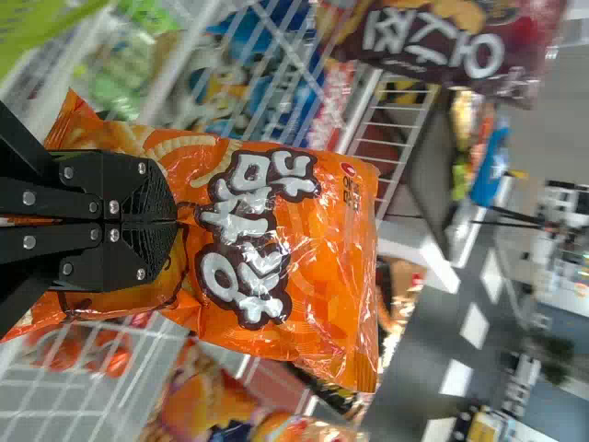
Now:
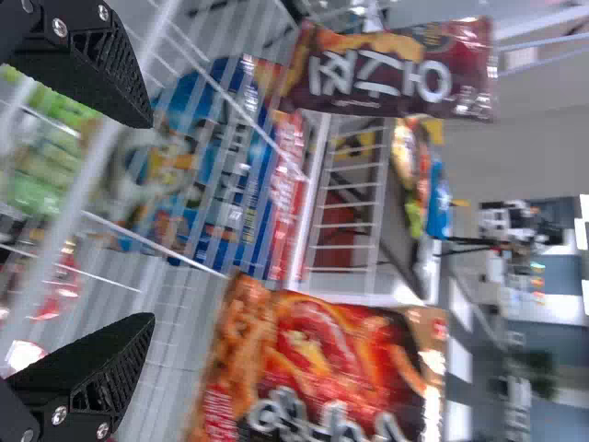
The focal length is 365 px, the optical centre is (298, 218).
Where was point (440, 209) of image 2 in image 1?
[492, 177]
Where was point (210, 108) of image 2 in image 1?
[268, 46]
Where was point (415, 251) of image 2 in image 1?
[452, 214]
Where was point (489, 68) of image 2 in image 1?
[548, 49]
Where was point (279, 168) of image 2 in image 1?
[319, 114]
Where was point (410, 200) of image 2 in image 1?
[461, 162]
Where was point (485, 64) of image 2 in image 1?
[545, 46]
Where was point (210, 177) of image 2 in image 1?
[257, 108]
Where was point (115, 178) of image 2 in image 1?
[178, 94]
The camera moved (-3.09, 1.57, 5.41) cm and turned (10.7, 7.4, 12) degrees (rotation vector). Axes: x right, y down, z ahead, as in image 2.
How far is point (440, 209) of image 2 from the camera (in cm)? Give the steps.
In image 1: (492, 177)
Lens distortion: small
Without the rotation = (492, 177) rotated by (-10.7, -7.4, -12) degrees = (429, 213)
Disparity in x = 429 - 440 = -11 px
Pixels from centre = 429 - 298 = 131 px
Depth = (focal length * move right - pixels from centre * move ahead) / disparity = (365 * (-3.09) - 131 * 5.41) / (-11) = (-1127.85 - 708.71) / (-11) = -1836.56 / (-11) = 167.0 cm
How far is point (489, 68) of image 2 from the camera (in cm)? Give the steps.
In image 1: (548, 49)
Lens distortion: small
Without the rotation = (548, 49) rotated by (-10.7, -7.4, -12) degrees = (442, 98)
Disparity in x = 442 - 489 = -47 px
Pixels from centre = 442 - 298 = 144 px
Depth = (focal length * move right - pixels from centre * move ahead) / disparity = (365 * (-3.09) - 144 * 5.41) / (-47) = (-1127.85 - 779.04) / (-47) = -1906.89 / (-47) = 40.6 cm
